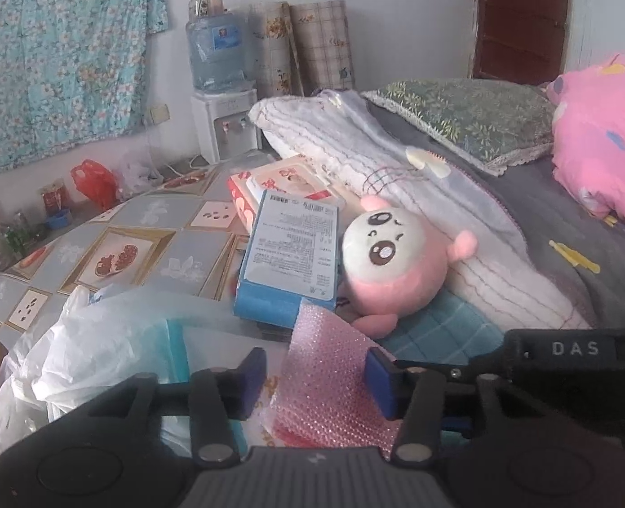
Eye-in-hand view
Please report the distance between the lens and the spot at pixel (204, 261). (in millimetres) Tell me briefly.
Around 357 millimeters.
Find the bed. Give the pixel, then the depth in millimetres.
(537, 222), 326 millimeters
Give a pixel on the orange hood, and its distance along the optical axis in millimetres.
I don't see any orange hood in this image.
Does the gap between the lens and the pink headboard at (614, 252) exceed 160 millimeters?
No pink headboard in view, so I can't say.
